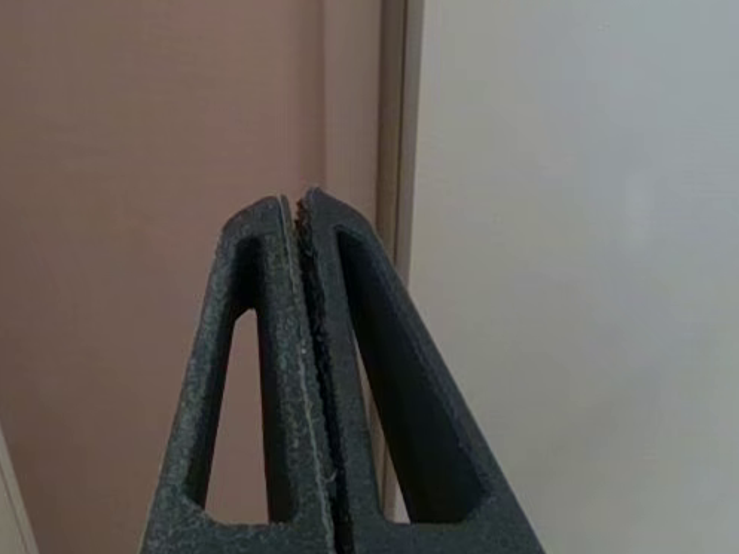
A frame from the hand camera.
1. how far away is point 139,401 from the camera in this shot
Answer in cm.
74.7 centimeters
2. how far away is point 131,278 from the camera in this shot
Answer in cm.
67.8 centimeters
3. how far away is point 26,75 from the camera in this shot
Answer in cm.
58.0 centimeters
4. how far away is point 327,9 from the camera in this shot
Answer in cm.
56.3 centimeters
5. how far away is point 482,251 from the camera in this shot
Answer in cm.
64.1 centimeters
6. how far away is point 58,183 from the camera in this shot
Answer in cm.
62.6 centimeters
